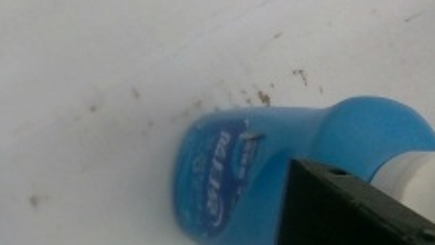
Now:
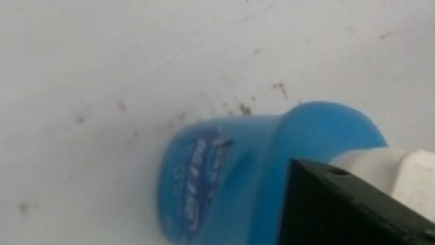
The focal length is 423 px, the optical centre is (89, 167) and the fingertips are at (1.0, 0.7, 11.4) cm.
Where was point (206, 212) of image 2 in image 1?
[233, 210]
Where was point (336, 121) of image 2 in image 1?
[390, 119]
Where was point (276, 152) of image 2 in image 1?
[321, 151]
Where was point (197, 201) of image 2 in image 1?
[221, 197]
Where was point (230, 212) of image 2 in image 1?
[262, 212]
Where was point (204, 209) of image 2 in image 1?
[231, 205]
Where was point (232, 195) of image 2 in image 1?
[264, 193]
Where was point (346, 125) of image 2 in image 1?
[401, 123]
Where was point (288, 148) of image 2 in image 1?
[335, 148]
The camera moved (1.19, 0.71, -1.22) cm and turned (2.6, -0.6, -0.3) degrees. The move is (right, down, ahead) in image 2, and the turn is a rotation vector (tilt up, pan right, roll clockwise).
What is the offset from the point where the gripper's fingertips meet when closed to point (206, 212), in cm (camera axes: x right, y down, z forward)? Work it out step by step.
Same point in image 1: (233, 210)
Lens distortion: small
Without the rotation = (233, 210) rotated by (-2.6, 0.6, 0.3) degrees = (239, 230)
Parallax in x = 239 - 206 = 33 px
Pixels from centre = 239 - 89 = 150 px
Depth = (focal length · move right - pixels from centre · move ahead) / parallax = (423 · 1.19 - 150 · (-1.22)) / 33 = (503.37 - (-183)) / 33 = 686.37 / 33 = 20.8 cm
Right of the camera = (x - centre x) · depth / focal length = (206 - 89) · 20.8 / 423 = 5.8 cm
Down from the camera = (y - centre y) · depth / focal length = (212 - 167) · 20.8 / 423 = 2.2 cm
Offset = (right, down, depth) - fingertips = (5.8, 2.2, 20.8) - (1.0, 0.7, 11.4) = (4.8, 1.5, 9.4) cm
Between the fingers? no
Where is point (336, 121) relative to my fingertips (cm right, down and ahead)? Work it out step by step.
Same point in image 1: (390, 119)
Lens distortion: small
Without the rotation = (390, 119) rotated by (-2.6, 0.6, 0.3) degrees = (396, 140)
Parallax in x = 396 - 336 = 60 px
Pixels from centre = 396 - 89 = 307 px
Depth = (focal length · move right - pixels from centre · move ahead) / parallax = (423 · 1.19 - 307 · (-1.22)) / 60 = (503.37 - (-374.54)) / 60 = 877.91 / 60 = 14.6 cm
Right of the camera = (x - centre x) · depth / focal length = (336 - 89) · 14.6 / 423 = 8.5 cm
Down from the camera = (y - centre y) · depth / focal length = (121 - 167) · 14.6 / 423 = -1.6 cm
Offset = (right, down, depth) - fingertips = (8.5, -1.6, 14.6) - (1.0, 0.7, 11.4) = (7.5, -2.3, 3.2) cm
Between the fingers? no
